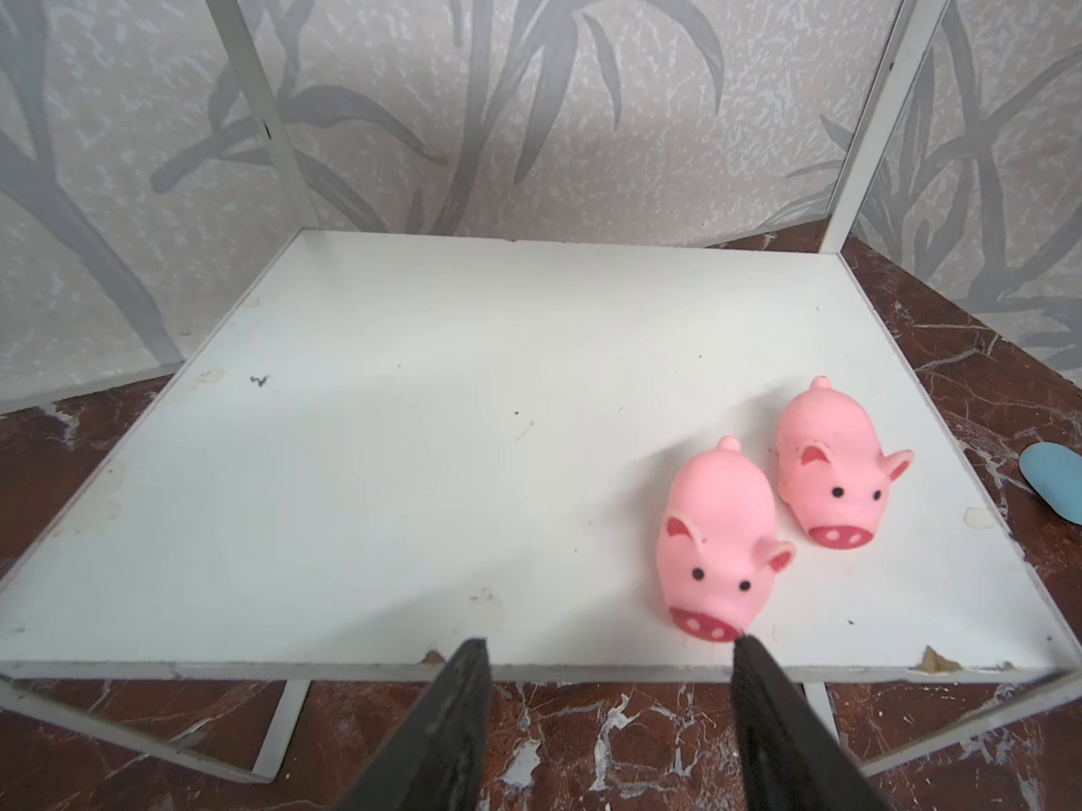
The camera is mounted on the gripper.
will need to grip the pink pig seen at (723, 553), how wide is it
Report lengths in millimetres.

around 34 mm

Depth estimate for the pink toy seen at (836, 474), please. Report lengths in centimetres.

around 13.6 cm

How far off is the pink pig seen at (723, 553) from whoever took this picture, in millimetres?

around 117 mm

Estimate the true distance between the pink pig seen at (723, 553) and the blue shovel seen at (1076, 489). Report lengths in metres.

around 0.398 m

